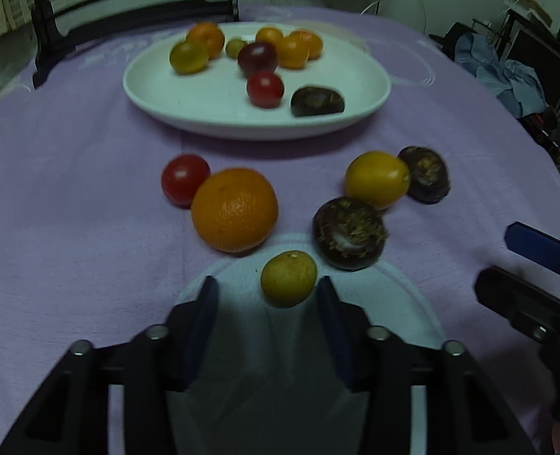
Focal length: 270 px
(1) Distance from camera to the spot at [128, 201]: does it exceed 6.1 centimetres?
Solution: yes
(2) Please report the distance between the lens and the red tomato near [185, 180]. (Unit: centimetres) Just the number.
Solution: 13.9
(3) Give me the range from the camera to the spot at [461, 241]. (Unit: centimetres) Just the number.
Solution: 16.2
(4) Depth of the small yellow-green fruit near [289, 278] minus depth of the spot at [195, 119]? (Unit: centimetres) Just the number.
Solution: -3.0
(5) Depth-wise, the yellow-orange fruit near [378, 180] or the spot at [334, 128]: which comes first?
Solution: yellow-orange fruit near [378, 180]
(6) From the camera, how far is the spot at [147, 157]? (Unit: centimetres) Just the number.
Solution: 17.3
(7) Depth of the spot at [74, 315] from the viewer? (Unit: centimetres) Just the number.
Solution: 10.8
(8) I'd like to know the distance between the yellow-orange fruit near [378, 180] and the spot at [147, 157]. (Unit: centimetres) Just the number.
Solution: 15.7
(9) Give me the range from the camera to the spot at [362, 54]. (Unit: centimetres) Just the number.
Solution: 24.9
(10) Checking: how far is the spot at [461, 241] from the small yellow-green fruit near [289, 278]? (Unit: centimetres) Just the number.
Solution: 13.6
